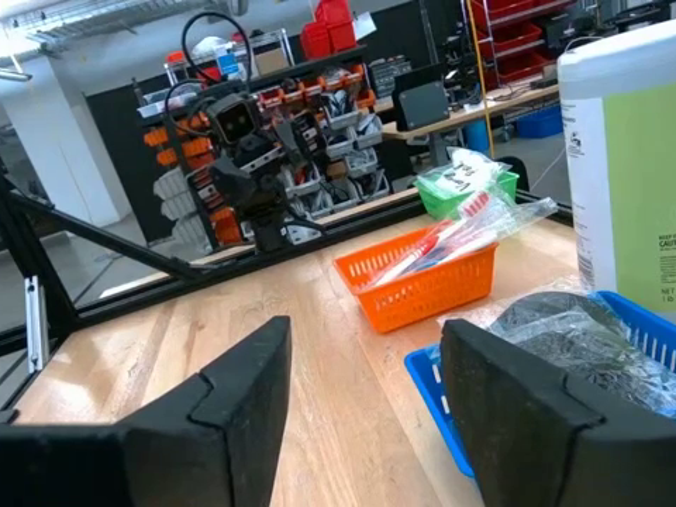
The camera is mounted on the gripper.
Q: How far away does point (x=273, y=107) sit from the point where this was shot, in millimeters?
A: Looks like 2278 millimeters.
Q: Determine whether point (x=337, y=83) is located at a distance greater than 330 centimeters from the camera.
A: No
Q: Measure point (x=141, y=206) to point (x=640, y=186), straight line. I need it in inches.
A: I'd say 141.2 inches.
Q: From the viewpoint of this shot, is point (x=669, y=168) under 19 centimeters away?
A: No
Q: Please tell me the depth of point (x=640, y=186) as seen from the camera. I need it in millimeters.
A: Around 322 millimeters.
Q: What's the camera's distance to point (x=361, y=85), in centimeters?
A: Approximately 237.9 centimeters.
